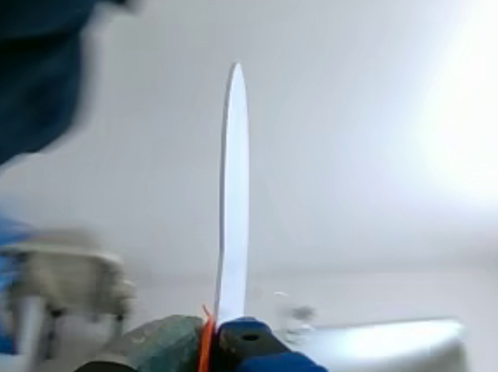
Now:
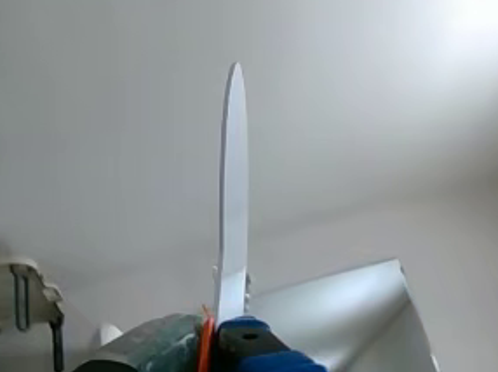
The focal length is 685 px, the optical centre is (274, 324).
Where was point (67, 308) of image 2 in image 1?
[135, 304]
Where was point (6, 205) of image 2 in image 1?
[102, 203]
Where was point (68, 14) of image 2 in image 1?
[209, 48]
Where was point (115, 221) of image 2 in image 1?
[198, 234]
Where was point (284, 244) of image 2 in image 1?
[351, 283]
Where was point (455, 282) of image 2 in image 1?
out of view
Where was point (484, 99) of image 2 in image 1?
out of view
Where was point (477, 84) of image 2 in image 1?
out of view
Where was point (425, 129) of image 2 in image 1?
out of view
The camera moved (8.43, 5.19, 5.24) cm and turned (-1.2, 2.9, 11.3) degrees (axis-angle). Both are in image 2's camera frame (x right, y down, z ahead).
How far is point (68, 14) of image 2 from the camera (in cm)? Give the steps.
Same point in image 1: (209, 48)
Lens distortion: small
Without the rotation = (209, 48) rotated by (1.2, -2.9, -11.3) degrees = (118, 51)
Disparity in x = 118 - 68 = 50 px
Pixels from centre = 118 - 274 = -156 px
Depth = (focal length · move right - pixels from centre · move ahead) / disparity = (685 · 8.43 - (-156) · 5.24) / 50 = (5774.55 - (-817.44)) / 50 = 6591.99 / 50 = 131.8 cm
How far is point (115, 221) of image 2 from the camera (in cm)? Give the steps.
Same point in image 1: (198, 234)
Lens distortion: small
Without the rotation = (198, 234) rotated by (1.2, -2.9, -11.3) degrees = (145, 239)
Disparity in x = 145 - 115 = 30 px
Pixels from centre = 145 - 274 = -129 px
Depth = (focal length · move right - pixels from centre · move ahead) / disparity = (685 · 8.43 - (-129) · 5.24) / 30 = (5774.55 - (-675.96)) / 30 = 6450.51 / 30 = 215.0 cm
